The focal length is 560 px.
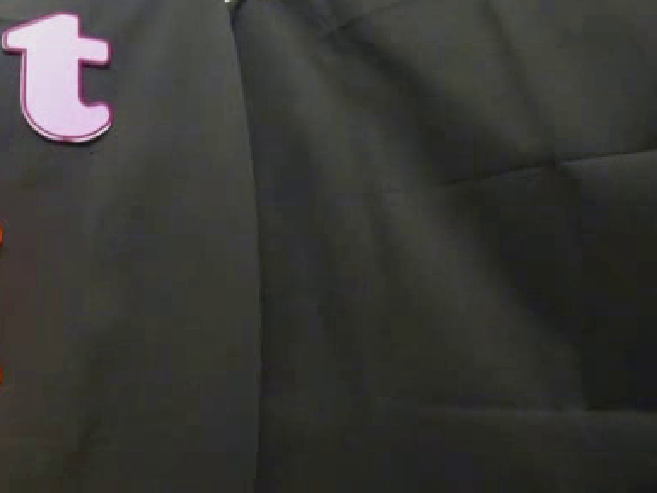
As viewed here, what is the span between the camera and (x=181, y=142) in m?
0.961

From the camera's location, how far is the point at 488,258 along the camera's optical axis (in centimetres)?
78.6

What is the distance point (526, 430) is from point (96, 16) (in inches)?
41.29

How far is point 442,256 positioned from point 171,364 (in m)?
0.494

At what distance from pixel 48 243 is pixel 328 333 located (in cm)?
49.5

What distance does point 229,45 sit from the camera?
42.20 inches

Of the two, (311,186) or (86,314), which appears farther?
(311,186)

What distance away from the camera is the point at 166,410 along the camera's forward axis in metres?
0.865

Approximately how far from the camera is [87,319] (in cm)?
79.4

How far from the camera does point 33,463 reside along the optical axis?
696mm

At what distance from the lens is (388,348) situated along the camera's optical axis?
859 millimetres

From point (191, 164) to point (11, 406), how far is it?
57.3 centimetres

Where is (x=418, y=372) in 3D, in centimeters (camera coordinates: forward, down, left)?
(81.9, 20.6, -15.0)

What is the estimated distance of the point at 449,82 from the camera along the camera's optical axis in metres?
0.847

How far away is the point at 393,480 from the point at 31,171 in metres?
0.799

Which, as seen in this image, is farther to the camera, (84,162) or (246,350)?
(246,350)

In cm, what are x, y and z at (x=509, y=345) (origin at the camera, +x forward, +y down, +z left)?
(74.5, 14.1, -27.1)

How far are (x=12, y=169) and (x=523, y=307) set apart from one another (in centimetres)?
79.6

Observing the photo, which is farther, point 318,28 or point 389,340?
point 318,28

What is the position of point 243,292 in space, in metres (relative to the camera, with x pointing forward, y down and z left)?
(1.003, 0.097, 0.159)

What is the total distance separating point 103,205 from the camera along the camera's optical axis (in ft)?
2.740
